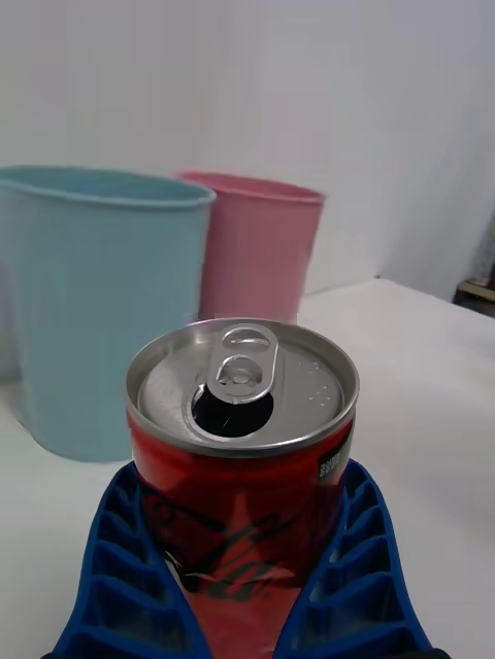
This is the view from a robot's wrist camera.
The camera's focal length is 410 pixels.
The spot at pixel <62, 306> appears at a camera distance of 275 millimeters.
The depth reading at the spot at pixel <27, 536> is 271 millimeters.
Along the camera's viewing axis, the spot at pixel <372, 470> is 384 millimeters out.
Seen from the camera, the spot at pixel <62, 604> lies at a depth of 237 millimeters.
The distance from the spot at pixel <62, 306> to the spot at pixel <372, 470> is 308 millimeters.
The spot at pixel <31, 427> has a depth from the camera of 354 millimeters.
